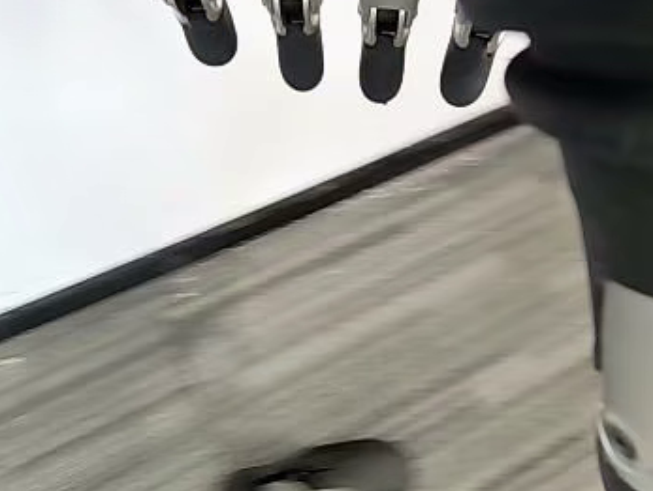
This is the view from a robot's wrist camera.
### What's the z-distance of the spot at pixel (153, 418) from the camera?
57.3 cm.

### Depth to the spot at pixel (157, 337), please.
59.5 cm.

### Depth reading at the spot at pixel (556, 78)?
6.8 cm.

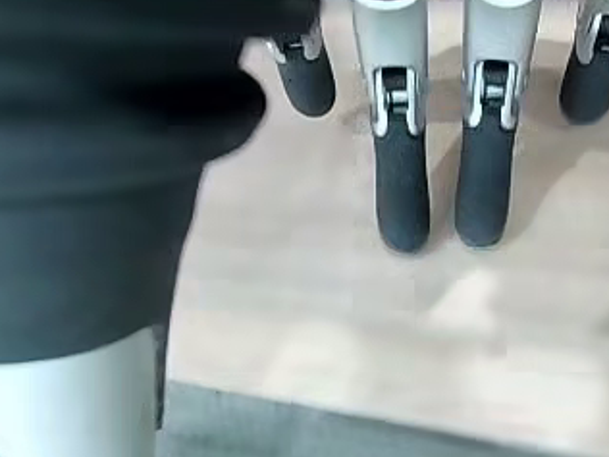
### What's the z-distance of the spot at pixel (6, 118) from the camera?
11.9 cm.

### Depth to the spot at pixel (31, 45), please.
11.4 cm.

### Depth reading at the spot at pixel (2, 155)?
12.2 cm.

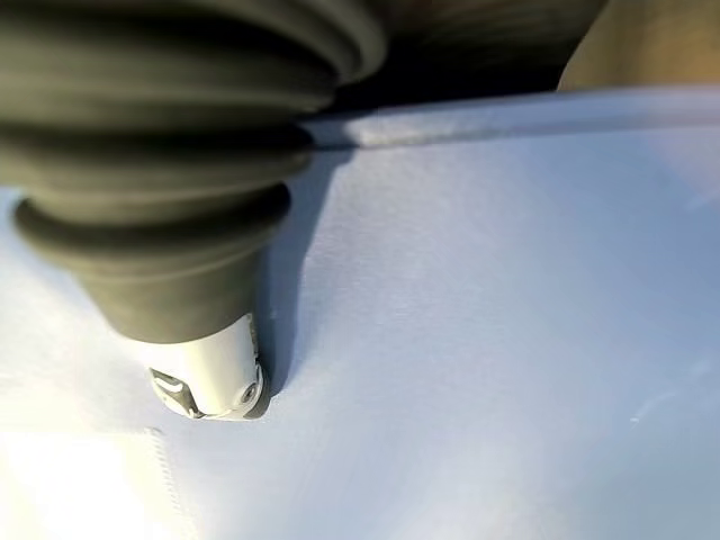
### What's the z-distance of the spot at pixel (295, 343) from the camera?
11.2 cm.

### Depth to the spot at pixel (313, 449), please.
13.0 cm.

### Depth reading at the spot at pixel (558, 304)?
10.0 cm.

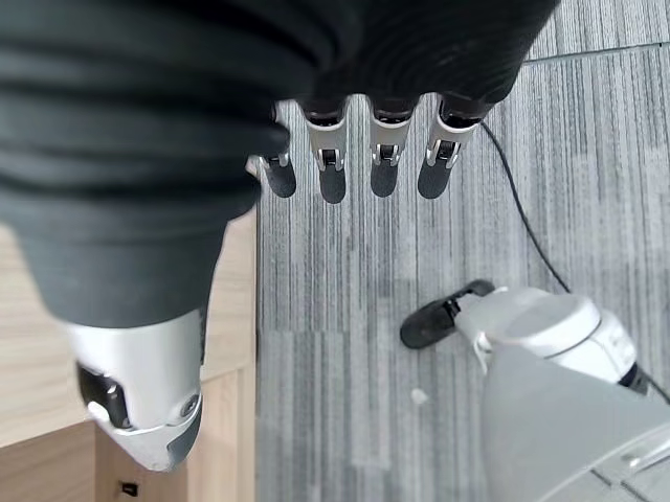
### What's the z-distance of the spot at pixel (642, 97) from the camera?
53.7 cm.

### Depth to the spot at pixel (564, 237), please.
56.1 cm.

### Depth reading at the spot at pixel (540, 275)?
56.9 cm.

